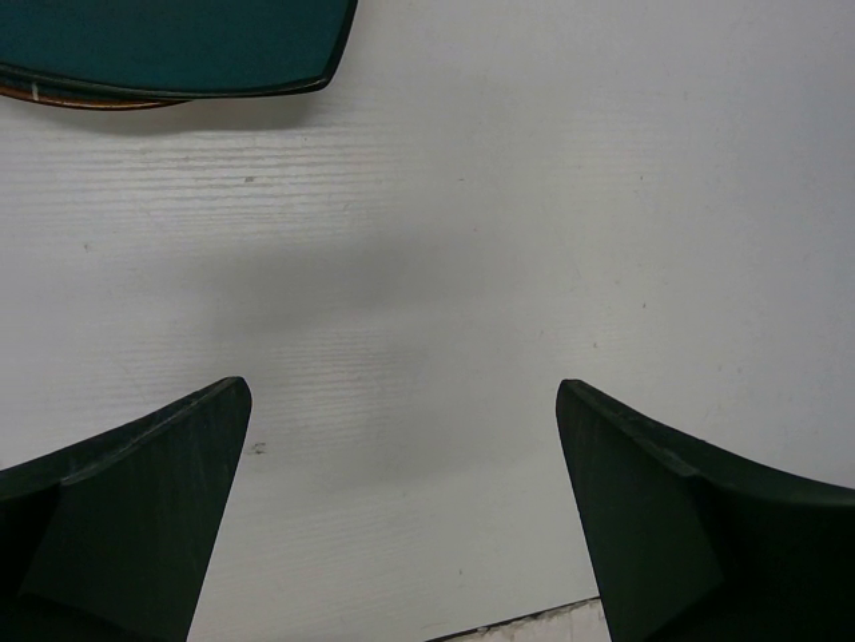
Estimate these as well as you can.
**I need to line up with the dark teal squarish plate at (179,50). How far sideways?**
left 8.0 centimetres

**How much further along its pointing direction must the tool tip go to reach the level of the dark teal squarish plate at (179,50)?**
10.7 centimetres

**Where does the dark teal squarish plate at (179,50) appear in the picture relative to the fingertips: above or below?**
above

